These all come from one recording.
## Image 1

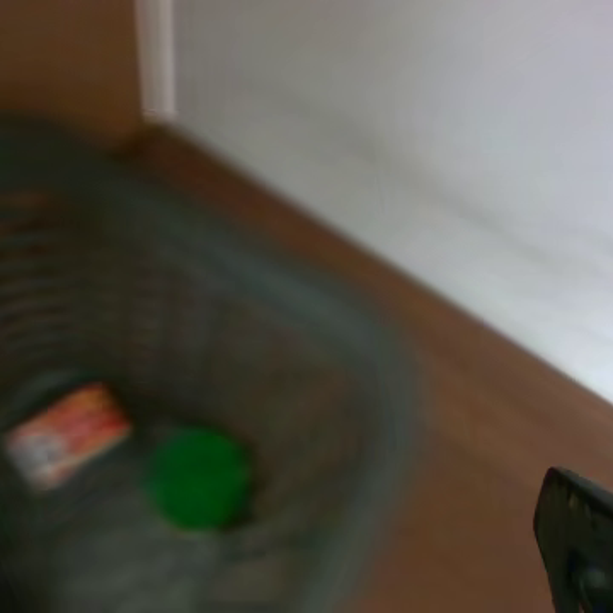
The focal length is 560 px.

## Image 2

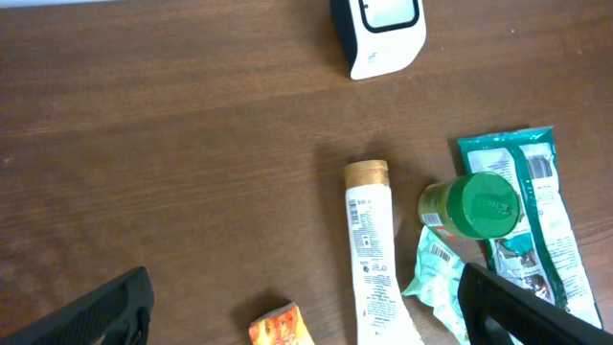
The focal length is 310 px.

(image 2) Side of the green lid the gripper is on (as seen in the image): left
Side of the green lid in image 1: left.
